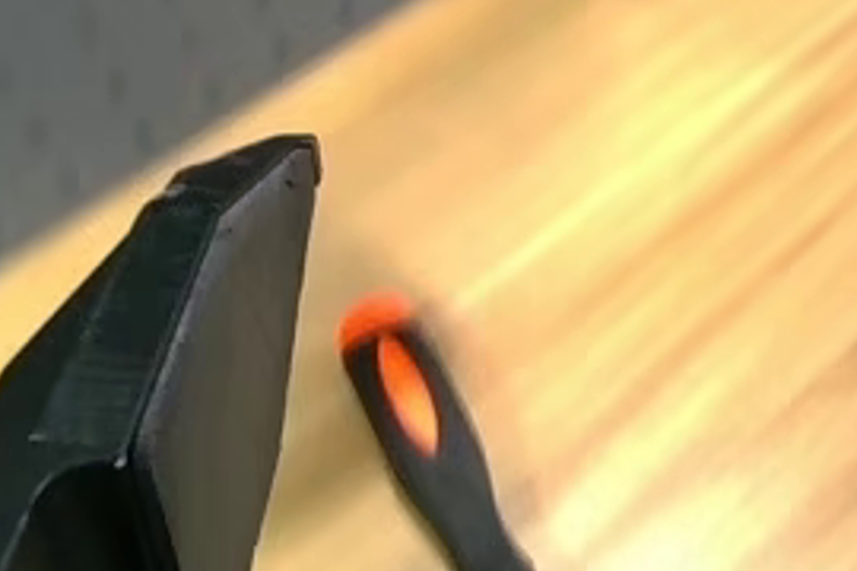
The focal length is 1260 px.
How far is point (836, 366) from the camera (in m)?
0.333
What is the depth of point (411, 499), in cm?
31.0
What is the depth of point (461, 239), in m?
0.362
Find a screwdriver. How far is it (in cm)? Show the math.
Pixel: (420, 423)
Endpoints: (392, 467), (473, 431)
Size in the image = √((473 - 392)² + (467 - 431)²) = 89 px
True size ≈ 2.2 cm
Depth = focal length · true size / size in the image = 1260 · 2.2 / 89 = 31.1 cm
